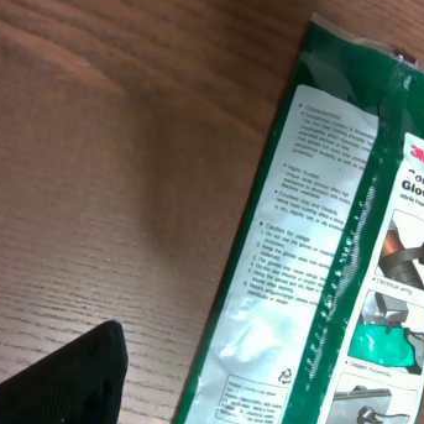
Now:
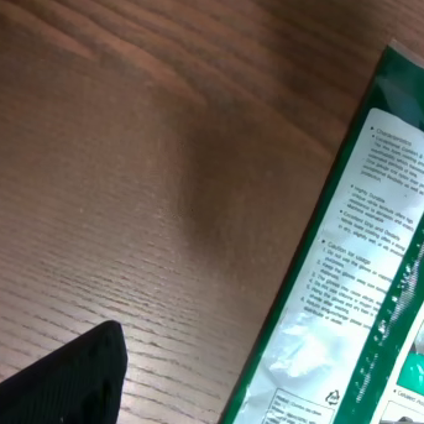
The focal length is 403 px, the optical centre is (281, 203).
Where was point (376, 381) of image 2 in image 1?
[327, 355]
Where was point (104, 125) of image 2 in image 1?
[16, 125]
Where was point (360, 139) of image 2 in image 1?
[289, 117]
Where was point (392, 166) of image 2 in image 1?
[323, 141]
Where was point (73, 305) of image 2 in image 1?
[4, 318]
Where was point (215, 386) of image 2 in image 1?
[167, 380]
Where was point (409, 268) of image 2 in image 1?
[350, 241]
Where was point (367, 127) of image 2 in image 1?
[296, 105]
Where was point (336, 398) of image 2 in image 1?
[289, 377]
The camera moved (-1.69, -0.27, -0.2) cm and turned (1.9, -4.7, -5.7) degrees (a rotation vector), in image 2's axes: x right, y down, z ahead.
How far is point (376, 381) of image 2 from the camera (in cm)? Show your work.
Same point in image 1: (327, 355)
Lens distortion: small
With the camera's turn undone = (327, 355) rotated by (-1.9, 4.7, 5.7) degrees = (345, 378)
Disparity in x = 345 − 376 = -31 px
Pixels from centre = 345 − 281 = 64 px
Depth = (focal length × move right − pixels from centre × move ahead) / disparity = (403 × (-1.69) − 64 × (-0.2)) / (-31) = (-681.07 − (-12.8)) / (-31) = -668.27 / (-31) = 21.6 cm
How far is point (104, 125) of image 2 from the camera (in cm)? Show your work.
Same point in image 1: (16, 125)
Lens distortion: small
With the camera's turn undone = (16, 125) rotated by (-1.9, 4.7, 5.7) degrees = (70, 119)
Disparity in x = 70 − 104 = -34 px
Pixels from centre = 70 − 281 = -211 px
Depth = (focal length × move right − pixels from centre × move ahead) / disparity = (403 × (-1.69) − (-211) × (-0.2)) / (-34) = (-681.07 − 42.2) / (-34) = -723.27 / (-34) = 21.3 cm
